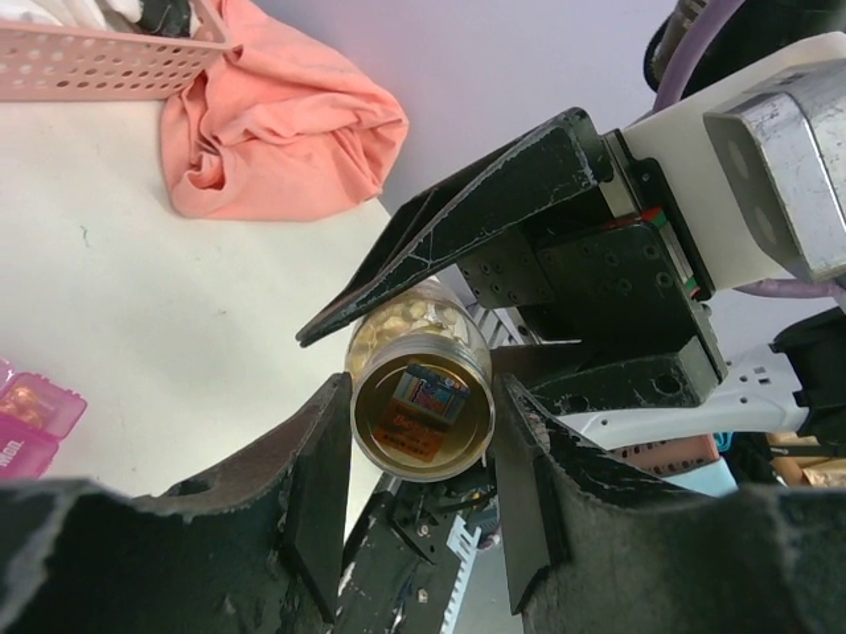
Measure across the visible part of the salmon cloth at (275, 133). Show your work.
Actual size ≈ 25.4 cm
Edges: (180, 92), (384, 181)
Apparent size = √((384 − 180)² + (181 − 92)²) = 223 px
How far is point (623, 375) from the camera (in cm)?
16.7
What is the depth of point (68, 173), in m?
0.374
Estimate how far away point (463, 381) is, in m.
0.135
